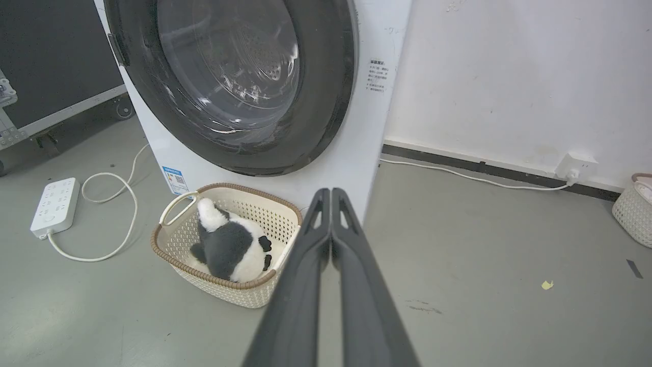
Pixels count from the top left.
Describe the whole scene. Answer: A white front-loading washing machine with a dark round door stands on a grey floor against a white wall, with a woven basket holding a fluffy black, grey and white item in front of it. A white power strip with a cable lies on the left, and another cable runs along the wall to a socket on the right, near a second basket at the edge. Two dark gripper fingers reach in from the bottom of the view.
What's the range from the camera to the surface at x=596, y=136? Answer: 78.9 centimetres.
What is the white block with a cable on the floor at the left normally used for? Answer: Plugging in several electrical devices
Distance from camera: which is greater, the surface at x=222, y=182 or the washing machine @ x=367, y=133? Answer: The surface at x=222, y=182.
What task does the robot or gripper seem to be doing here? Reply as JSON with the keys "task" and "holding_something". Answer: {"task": "possibly moving the soft item between the container and the appliance", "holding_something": false}
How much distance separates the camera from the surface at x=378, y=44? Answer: 36.3 centimetres.
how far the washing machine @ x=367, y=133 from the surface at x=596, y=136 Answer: 89.4 centimetres.
